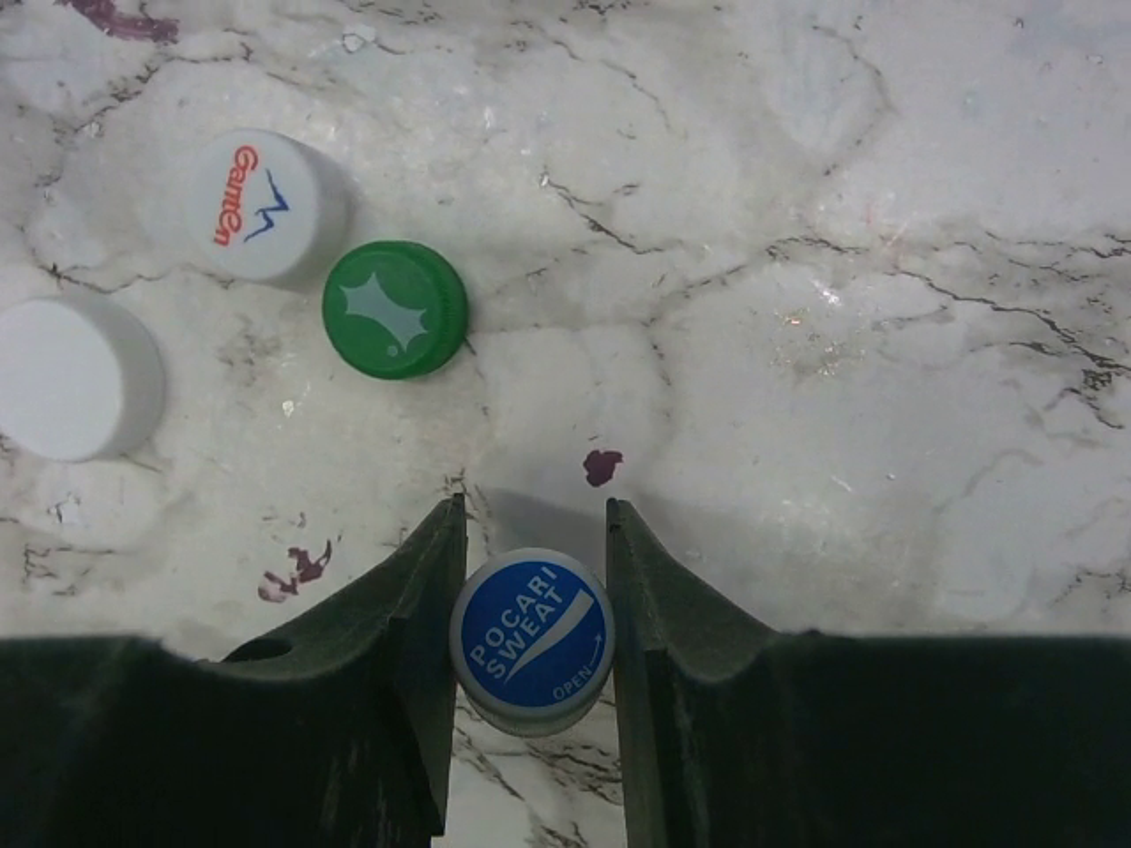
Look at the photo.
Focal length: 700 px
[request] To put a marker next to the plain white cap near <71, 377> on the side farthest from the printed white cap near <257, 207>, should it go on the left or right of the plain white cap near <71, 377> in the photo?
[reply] left
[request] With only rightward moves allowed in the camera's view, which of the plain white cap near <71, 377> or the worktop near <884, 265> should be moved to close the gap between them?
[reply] the plain white cap
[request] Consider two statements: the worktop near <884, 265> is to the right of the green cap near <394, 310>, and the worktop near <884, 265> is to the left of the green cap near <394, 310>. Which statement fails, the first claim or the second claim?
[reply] the second claim
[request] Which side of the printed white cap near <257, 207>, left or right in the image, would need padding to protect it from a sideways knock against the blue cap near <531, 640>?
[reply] right
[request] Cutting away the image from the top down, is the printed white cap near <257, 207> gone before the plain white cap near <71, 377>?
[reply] yes
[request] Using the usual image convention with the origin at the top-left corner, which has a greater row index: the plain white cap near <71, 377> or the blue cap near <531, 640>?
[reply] the blue cap
